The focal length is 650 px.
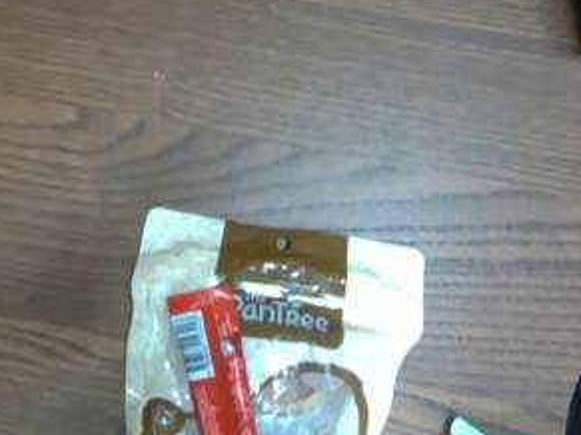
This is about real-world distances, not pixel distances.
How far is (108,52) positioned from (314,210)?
151 mm

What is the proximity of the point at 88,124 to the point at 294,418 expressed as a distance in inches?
7.68

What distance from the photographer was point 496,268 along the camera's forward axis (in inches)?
15.03

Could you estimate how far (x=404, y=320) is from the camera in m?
0.358

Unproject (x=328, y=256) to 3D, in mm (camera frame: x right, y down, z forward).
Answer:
(19, 21, 358)

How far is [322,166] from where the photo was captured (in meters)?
0.376

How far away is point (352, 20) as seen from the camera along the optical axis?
387 millimetres

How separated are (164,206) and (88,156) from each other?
2.06 inches

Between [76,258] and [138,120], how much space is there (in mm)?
86

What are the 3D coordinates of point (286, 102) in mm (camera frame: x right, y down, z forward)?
(-3, -67, 377)

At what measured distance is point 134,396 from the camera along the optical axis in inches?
13.40

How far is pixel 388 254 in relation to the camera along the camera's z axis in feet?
1.212

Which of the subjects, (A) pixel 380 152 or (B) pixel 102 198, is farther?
(A) pixel 380 152

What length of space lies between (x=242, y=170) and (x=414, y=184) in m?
0.099

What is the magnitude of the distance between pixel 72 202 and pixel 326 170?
145 millimetres

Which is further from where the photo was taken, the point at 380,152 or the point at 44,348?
the point at 380,152

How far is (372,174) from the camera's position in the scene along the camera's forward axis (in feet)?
1.242

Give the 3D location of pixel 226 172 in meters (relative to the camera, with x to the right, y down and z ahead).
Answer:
(-0.037, -0.026, 0.368)

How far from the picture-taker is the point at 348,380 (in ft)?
1.121

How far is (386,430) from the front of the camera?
36.4cm
